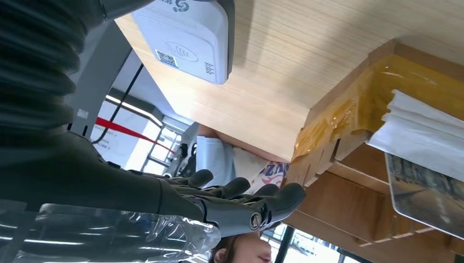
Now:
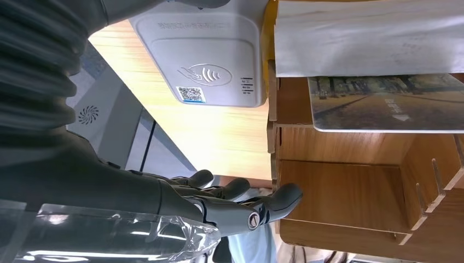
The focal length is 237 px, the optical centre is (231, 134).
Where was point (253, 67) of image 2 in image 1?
[213, 58]
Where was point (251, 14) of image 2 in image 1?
[212, 28]
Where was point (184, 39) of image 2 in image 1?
[163, 23]
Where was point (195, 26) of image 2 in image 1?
[171, 19]
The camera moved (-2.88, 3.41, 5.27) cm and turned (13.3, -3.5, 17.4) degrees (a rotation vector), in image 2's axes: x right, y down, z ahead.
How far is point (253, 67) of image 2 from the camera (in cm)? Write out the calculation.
Match in image 1: (213, 58)
Lens distortion: small
Without the rotation = (213, 58) rotated by (-13.3, 3.5, -17.4) degrees = (215, 121)
Disparity in y = 121 − 67 = 54 px
Pixels from centre = 121 − 134 = -13 px
Depth = (focal length × move down − pixels from centre × move ahead) ÷ disparity = (237 × 3.41 − (-13) × 5.27) ÷ 54 = (808.17 − (-68.51)) ÷ 54 = 876.68 ÷ 54 = 16.2 cm
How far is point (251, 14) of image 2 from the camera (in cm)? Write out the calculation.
Match in image 1: (212, 28)
Lens distortion: small
Without the rotation = (212, 28) rotated by (-13.3, 3.5, -17.4) degrees = (207, 96)
Disparity in y = 96 − 14 = 82 px
Pixels from centre = 96 − 134 = -38 px
Depth = (focal length × move down − pixels from centre × move ahead) ÷ disparity = (237 × 3.41 − (-38) × 5.27) ÷ 82 = (808.17 − (-200.26)) ÷ 82 = 1008.43 ÷ 82 = 12.3 cm
